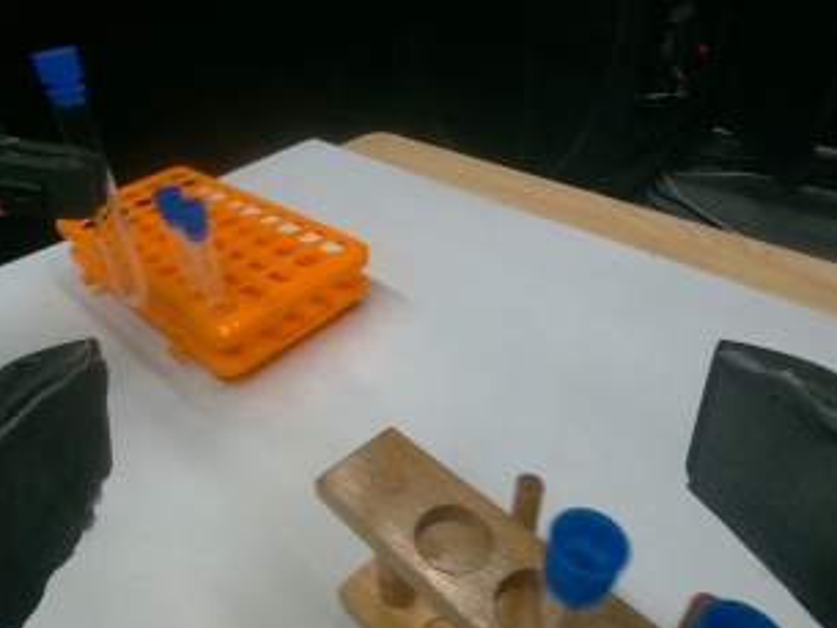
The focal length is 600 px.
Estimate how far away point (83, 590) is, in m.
0.268
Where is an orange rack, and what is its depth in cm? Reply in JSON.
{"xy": [295, 261], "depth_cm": 38.2}
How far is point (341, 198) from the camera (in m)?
0.550
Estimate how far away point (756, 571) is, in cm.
23.9
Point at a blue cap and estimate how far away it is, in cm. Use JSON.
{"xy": [585, 558], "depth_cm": 12.4}
